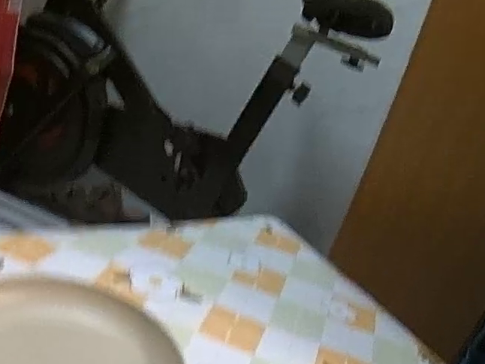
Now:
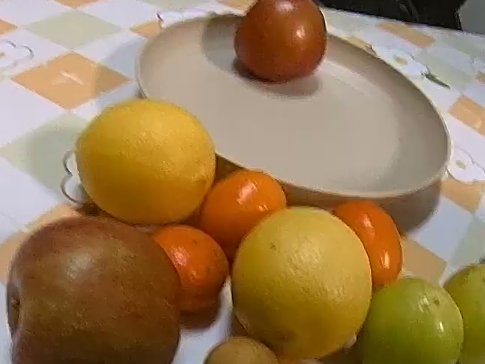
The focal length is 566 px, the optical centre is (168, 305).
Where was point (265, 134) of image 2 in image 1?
out of view
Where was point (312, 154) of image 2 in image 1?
out of view
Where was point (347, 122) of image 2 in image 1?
out of view
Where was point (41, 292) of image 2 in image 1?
out of view
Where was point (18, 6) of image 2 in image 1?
out of view
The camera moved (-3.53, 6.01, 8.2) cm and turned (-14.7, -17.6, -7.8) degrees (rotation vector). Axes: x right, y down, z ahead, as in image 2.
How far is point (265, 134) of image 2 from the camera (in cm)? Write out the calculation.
Match in image 1: out of view, so can't triangulate
Depth by eye ≈ 31.5 cm
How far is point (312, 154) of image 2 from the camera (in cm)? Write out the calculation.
Match in image 1: out of view, so can't triangulate
Depth by eye ≈ 31.0 cm
